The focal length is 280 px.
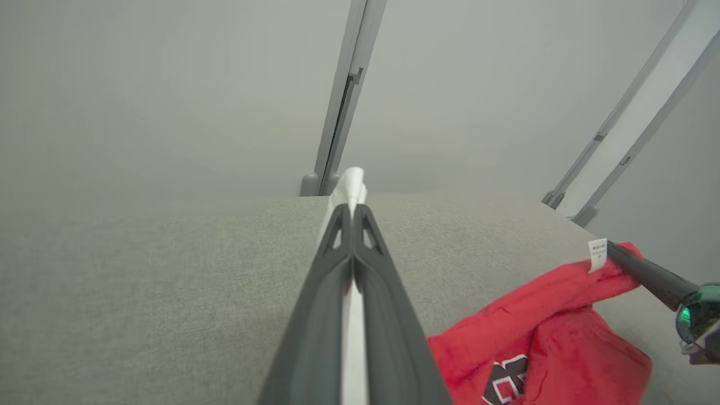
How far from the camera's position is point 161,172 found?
21.61 inches

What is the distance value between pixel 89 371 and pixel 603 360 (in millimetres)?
424

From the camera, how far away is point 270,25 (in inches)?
18.47

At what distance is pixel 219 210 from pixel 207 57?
1.008ft

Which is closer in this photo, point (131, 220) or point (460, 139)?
point (131, 220)

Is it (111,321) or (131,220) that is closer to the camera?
(111,321)

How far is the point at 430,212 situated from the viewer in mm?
418

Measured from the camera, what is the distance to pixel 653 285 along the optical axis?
0.250m

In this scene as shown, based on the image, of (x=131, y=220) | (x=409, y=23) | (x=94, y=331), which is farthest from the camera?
(x=409, y=23)

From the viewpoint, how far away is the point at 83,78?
0.413 m

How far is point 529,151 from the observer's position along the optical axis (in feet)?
3.058

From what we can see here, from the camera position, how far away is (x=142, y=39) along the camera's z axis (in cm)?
41.4

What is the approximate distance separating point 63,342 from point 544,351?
374 millimetres

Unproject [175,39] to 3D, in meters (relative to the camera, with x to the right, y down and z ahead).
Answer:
(-0.296, -0.246, 0.430)

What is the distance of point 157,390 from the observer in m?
0.160

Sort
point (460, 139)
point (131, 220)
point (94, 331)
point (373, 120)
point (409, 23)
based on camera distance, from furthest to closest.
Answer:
point (460, 139) > point (373, 120) > point (409, 23) > point (131, 220) > point (94, 331)

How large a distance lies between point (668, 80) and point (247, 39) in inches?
49.55

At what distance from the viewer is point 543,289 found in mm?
274

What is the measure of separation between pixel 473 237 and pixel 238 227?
30.5cm

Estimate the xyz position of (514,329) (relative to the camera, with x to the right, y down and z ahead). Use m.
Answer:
(0.139, 0.124, 0.248)

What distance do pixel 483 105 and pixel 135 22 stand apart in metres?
0.762

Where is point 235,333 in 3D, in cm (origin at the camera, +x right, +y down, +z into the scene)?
(-9.2, 10.4, 20.1)

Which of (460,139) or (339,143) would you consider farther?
(460,139)
